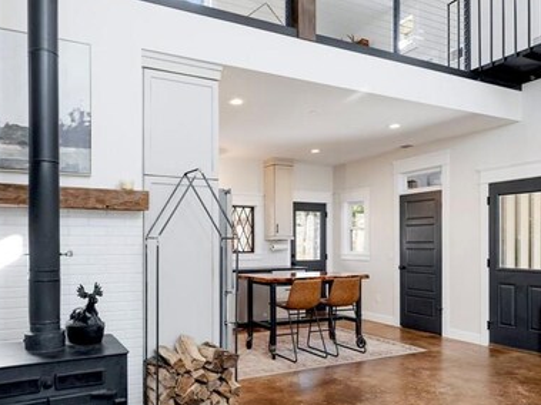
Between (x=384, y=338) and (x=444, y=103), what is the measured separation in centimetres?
306

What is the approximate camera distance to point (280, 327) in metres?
7.02

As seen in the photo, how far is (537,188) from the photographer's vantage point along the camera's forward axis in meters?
5.59

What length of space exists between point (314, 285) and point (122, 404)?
10.8ft

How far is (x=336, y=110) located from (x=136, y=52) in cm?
243

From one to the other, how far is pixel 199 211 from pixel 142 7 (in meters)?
1.52

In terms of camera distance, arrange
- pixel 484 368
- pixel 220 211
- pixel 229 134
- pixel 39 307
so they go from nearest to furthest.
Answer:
1. pixel 39 307
2. pixel 220 211
3. pixel 484 368
4. pixel 229 134

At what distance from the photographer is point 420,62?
494 centimetres

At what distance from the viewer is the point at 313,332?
657 centimetres

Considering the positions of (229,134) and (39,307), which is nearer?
(39,307)

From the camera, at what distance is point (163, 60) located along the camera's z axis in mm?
3424

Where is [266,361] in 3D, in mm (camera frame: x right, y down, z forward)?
(-59, 1742, 4920)

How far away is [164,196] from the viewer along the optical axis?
3.35 meters

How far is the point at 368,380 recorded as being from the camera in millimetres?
4300

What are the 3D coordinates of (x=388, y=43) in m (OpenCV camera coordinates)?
(1.82, -2.48, 7.75)

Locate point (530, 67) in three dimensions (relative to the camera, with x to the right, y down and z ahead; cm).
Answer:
(271, -140, 535)

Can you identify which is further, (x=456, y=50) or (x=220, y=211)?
(x=456, y=50)

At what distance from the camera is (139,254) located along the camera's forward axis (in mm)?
3183

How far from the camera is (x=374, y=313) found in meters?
7.71

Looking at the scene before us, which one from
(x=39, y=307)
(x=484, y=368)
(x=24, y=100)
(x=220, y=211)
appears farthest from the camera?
(x=484, y=368)

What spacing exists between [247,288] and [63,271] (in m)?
3.65

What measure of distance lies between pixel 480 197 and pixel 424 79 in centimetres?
203

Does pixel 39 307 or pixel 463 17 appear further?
pixel 463 17
